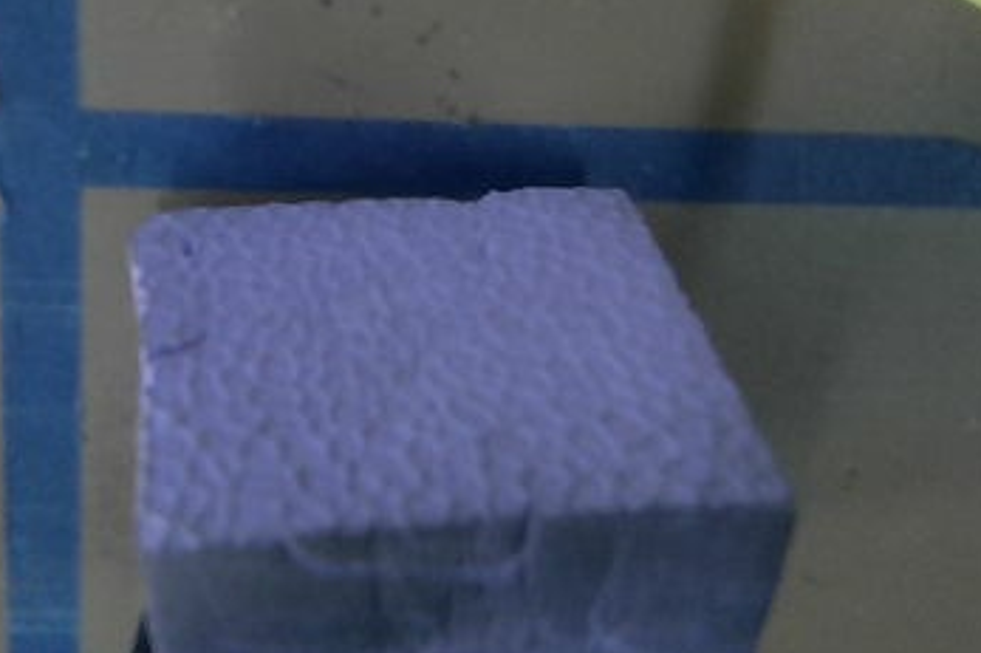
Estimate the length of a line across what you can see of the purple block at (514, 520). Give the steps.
True size ~ 5.6 cm
Opposite edges: (140, 529), (790, 514)
Size in the image = sqrt((790 - 140)**2 + (529 - 514)**2) = 650 px
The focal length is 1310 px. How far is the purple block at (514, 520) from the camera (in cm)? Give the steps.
Depth = focal length * true size / size in the image = 1310 * 5.6 / 650 = 11.3 cm
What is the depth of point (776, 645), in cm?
20.3
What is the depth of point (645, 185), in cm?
16.6
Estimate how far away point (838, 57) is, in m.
0.16
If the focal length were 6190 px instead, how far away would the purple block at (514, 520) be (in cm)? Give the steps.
Depth = focal length * true size / size in the image = 6190 * 5.6 / 650 = 53.3 cm
